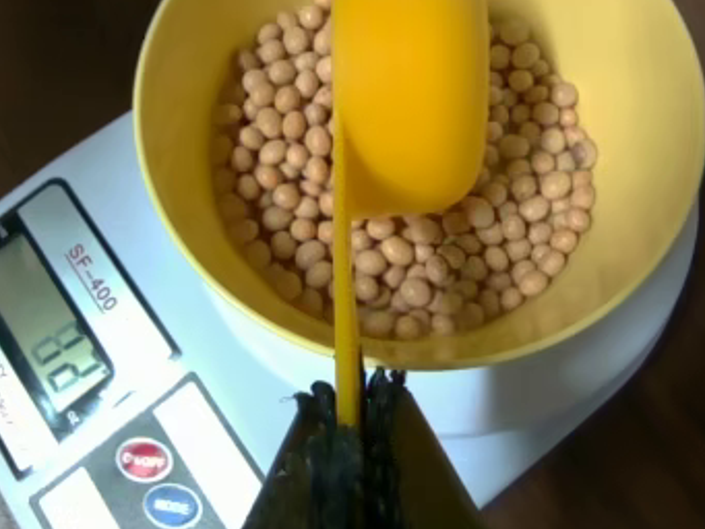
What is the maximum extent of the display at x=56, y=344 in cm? 5 centimetres
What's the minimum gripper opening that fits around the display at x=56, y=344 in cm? 2 centimetres
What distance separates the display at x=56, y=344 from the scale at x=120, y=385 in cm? 2 centimetres
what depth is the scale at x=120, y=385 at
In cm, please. 18 centimetres
